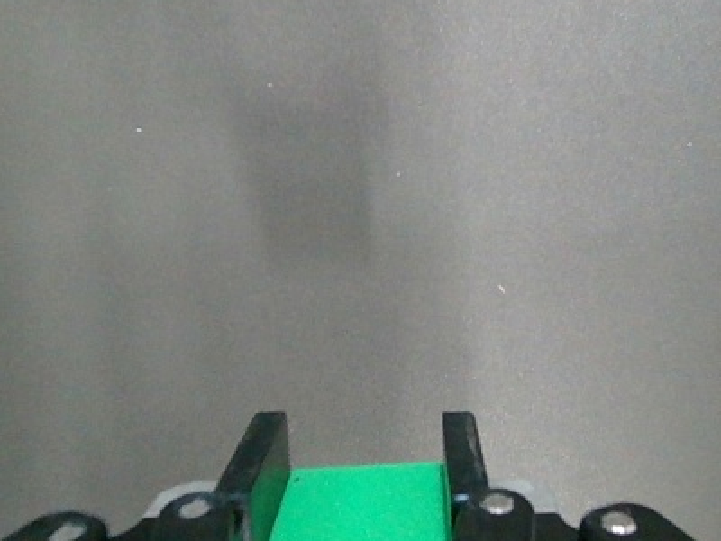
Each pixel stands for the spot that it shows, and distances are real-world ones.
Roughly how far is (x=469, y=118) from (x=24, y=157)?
0.15 metres

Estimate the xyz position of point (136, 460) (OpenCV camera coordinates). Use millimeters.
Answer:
(-83, 70, 272)

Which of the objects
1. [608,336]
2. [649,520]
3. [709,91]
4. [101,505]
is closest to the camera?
[649,520]

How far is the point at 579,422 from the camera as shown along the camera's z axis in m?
0.26

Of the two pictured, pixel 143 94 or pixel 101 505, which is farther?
pixel 101 505

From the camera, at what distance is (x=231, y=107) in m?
0.23

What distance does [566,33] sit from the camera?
223 mm

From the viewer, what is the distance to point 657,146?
0.756 ft

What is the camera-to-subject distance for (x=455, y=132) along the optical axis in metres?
0.23

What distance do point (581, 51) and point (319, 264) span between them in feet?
0.38

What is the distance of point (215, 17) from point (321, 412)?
0.471ft

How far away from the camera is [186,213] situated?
24.6 centimetres

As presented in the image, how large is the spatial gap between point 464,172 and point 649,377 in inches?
4.05

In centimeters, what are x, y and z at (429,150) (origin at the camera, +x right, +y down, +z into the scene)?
(2.4, -4.1, 23.5)

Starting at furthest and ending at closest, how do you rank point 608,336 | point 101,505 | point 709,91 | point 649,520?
point 101,505 → point 608,336 → point 709,91 → point 649,520

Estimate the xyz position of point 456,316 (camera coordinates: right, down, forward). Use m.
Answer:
(0.035, 0.016, 0.250)

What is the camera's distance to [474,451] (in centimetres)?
14.1

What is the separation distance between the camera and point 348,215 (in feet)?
0.80

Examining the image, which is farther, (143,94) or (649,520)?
(143,94)

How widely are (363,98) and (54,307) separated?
13.3 cm

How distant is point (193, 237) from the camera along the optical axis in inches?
9.76

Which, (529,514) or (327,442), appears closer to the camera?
(529,514)

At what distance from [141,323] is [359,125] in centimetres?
10.6
